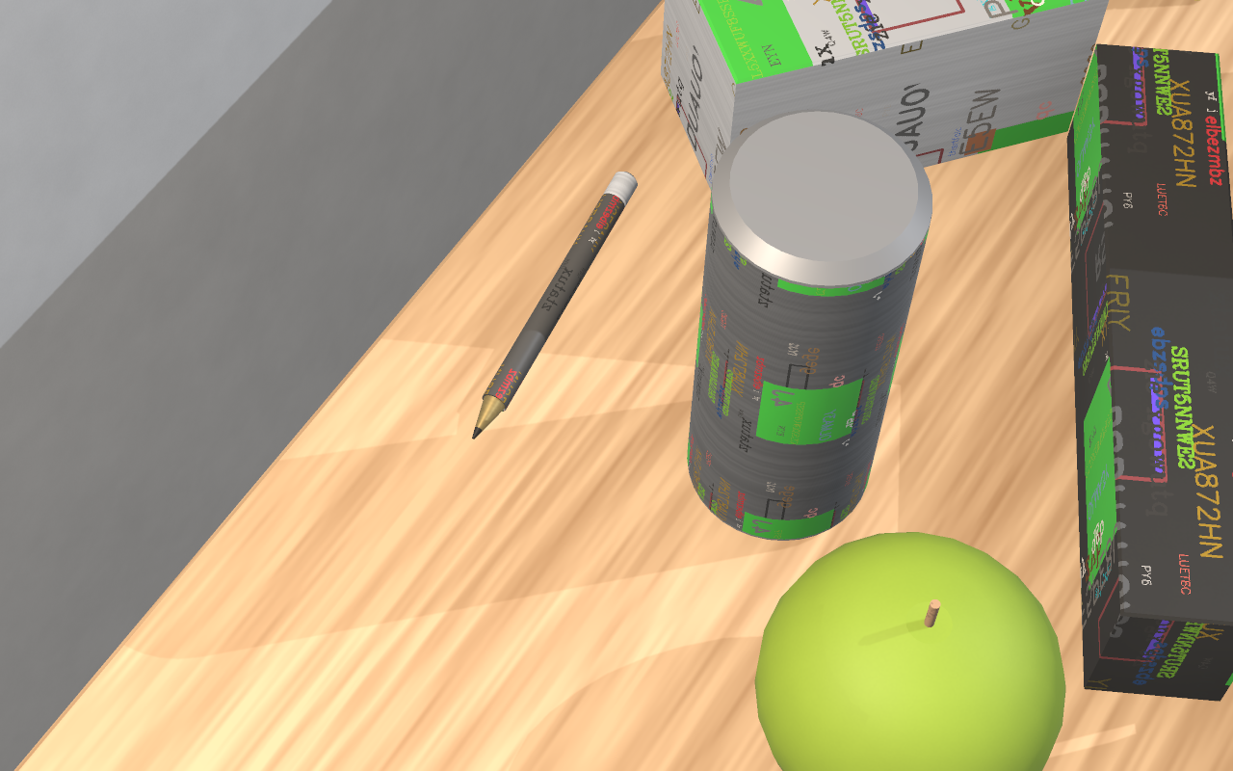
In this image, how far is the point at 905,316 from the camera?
529mm

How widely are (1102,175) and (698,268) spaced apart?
125 mm

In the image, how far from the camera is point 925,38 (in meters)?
0.619

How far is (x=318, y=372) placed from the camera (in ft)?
4.269

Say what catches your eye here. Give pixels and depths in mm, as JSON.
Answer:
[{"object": "pen", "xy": [555, 300], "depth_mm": 636}]

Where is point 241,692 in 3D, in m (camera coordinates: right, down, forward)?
(-0.102, 0.084, 0.575)

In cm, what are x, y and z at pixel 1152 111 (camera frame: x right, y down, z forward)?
(16.0, -8.2, 62.9)

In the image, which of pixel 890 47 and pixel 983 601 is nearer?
pixel 983 601

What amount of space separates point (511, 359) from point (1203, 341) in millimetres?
198

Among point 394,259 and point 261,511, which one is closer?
point 261,511

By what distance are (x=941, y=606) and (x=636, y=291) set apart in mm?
175

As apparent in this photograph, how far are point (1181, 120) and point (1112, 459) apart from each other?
0.120m

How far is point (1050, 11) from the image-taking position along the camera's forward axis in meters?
0.627

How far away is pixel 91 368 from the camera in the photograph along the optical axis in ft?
3.467

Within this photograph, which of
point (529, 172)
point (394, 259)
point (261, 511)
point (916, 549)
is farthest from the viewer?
point (394, 259)

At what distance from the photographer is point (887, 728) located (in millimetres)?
504

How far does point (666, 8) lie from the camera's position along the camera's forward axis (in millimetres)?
664

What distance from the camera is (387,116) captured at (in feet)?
3.984
